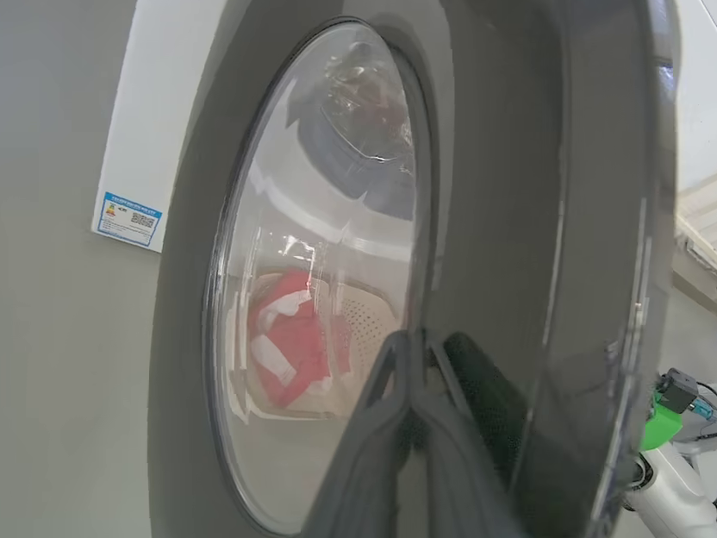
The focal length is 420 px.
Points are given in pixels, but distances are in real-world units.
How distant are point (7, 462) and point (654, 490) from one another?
2.322 feet

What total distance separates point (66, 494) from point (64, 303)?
0.232m

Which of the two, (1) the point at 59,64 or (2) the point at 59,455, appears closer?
(2) the point at 59,455

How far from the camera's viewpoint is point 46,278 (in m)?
0.596

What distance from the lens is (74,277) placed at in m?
0.615

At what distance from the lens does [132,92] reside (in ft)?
1.397

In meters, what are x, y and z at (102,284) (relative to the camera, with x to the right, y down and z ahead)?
(-0.347, 0.022, 0.631)

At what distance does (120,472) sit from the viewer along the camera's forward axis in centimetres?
56.1

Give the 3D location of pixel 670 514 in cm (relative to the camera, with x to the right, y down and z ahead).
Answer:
(33.1, 26.4, 39.7)

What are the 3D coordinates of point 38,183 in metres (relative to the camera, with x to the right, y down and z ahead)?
(-0.430, -0.116, 0.625)

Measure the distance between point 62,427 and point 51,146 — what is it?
0.383 meters

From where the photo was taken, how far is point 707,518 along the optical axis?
0.391 metres

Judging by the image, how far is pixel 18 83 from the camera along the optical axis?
0.647m

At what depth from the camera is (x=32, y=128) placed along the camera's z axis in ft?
2.098

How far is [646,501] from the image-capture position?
40.7 cm

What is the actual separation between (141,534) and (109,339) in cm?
24.7

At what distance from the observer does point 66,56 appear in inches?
27.16

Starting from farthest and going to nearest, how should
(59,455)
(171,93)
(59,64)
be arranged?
(59,64), (59,455), (171,93)

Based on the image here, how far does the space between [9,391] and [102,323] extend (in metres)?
0.121

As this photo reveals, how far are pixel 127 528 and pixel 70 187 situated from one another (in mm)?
457

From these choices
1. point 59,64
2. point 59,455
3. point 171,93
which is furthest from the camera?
point 59,64

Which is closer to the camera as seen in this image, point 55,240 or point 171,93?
point 171,93
